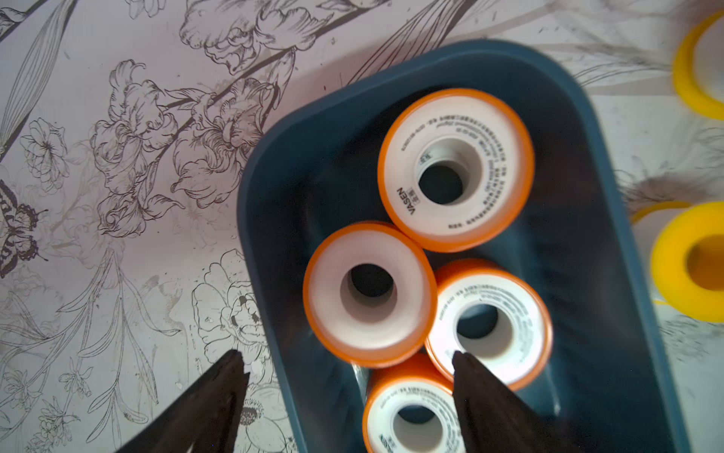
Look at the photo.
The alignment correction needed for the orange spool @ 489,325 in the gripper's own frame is 9.0 cm to the right and 4.2 cm down.
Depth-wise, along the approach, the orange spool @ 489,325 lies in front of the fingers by 5.6 cm.
